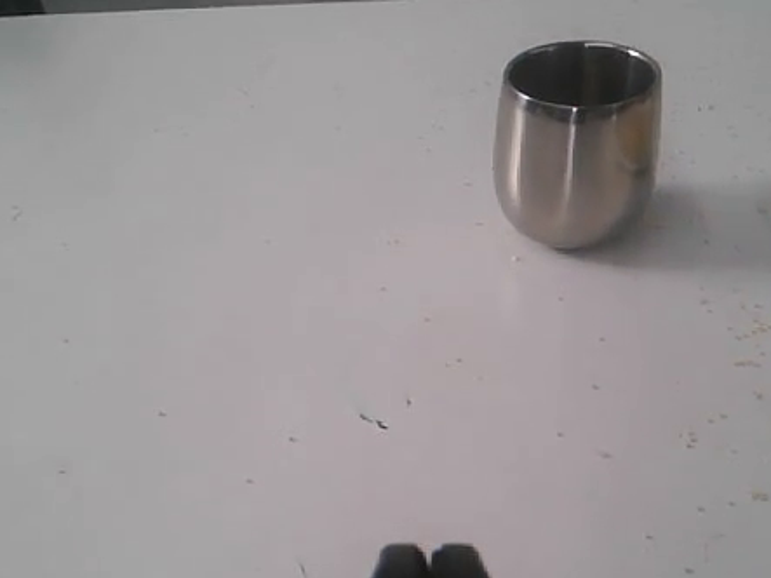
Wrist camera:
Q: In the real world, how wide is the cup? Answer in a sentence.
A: From the image, the width of the cup is estimated at 69 millimeters.
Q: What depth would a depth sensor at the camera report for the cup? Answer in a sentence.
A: Along the camera's viewing axis, the cup is 350 millimeters out.
